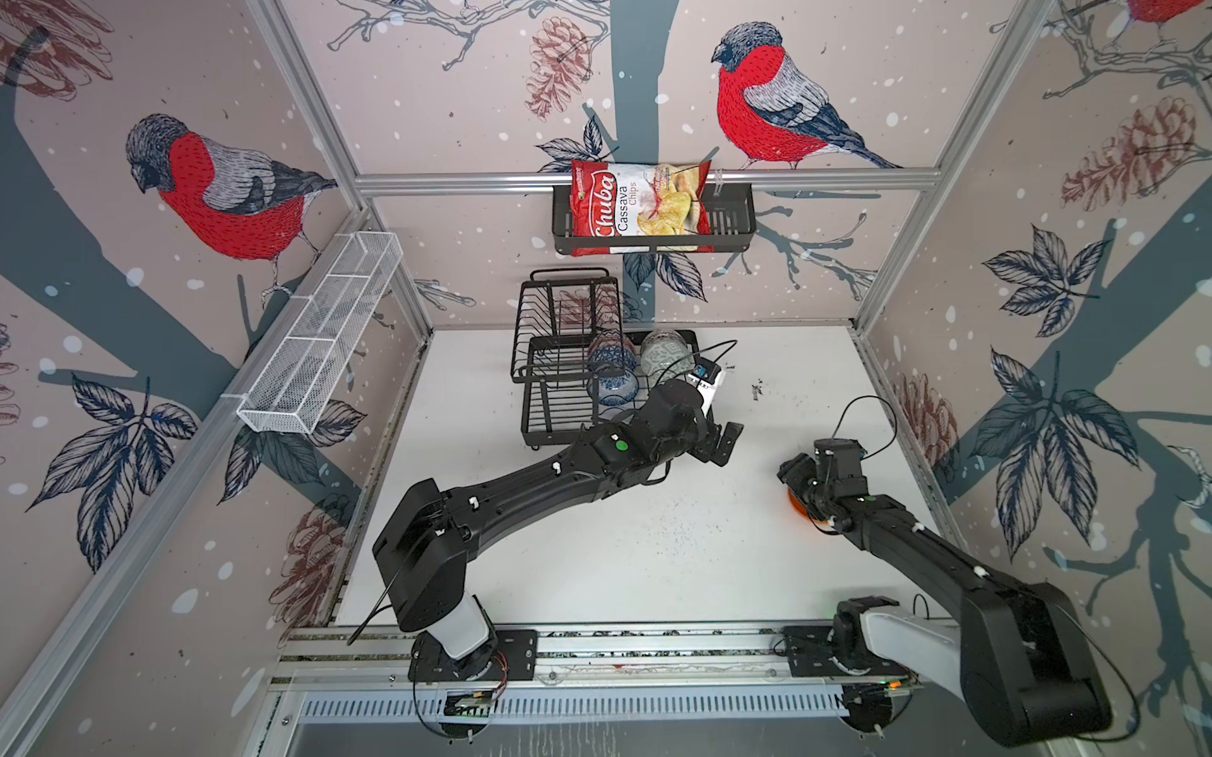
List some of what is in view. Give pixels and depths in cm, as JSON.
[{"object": "red cassava chips bag", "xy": [609, 199], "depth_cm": 90.8}, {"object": "white wire mesh shelf", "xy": [298, 379], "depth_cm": 73.0}]
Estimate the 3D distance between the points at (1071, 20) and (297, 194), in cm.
129.4
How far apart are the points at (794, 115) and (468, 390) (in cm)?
92.3
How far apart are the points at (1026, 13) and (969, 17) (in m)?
0.078
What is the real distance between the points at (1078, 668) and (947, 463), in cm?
62.6
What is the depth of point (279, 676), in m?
0.738
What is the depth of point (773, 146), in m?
0.950
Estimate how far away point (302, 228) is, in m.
0.834
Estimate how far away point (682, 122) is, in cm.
91.8
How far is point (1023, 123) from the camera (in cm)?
86.8
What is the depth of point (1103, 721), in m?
0.401
